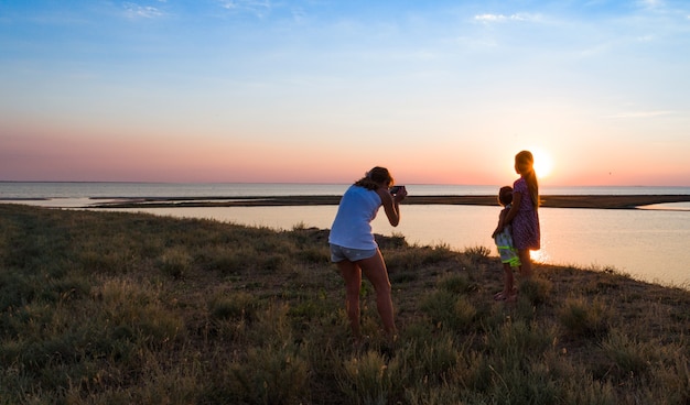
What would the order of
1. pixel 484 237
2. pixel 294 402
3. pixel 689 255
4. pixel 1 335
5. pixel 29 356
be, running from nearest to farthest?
pixel 294 402 < pixel 29 356 < pixel 1 335 < pixel 689 255 < pixel 484 237

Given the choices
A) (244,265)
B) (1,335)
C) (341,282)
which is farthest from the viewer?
(244,265)

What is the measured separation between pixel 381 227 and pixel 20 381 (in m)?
24.8

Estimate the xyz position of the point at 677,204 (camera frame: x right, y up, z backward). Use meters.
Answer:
(43.22, -0.22, -62.94)

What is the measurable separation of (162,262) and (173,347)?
221 inches

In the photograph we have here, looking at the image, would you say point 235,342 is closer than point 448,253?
Yes

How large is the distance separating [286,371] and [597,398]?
242 cm

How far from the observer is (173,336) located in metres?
5.51

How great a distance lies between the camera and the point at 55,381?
14.3ft

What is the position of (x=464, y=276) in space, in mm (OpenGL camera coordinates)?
(2116, -1316, -8562)

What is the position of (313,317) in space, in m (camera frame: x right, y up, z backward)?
(-0.41, -1.49, -6.25)

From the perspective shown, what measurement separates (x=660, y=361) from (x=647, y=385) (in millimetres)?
238

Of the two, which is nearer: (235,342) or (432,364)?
(432,364)

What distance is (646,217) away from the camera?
3756 cm

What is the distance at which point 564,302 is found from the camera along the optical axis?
269 inches

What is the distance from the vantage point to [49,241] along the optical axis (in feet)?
47.8

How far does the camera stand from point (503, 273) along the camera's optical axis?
31.8 ft

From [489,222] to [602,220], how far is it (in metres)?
8.68

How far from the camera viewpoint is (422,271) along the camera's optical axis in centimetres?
1035

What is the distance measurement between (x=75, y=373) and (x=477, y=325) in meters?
4.38

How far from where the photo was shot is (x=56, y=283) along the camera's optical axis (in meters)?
8.02

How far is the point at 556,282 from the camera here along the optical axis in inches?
346

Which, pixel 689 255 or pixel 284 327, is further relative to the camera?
pixel 689 255
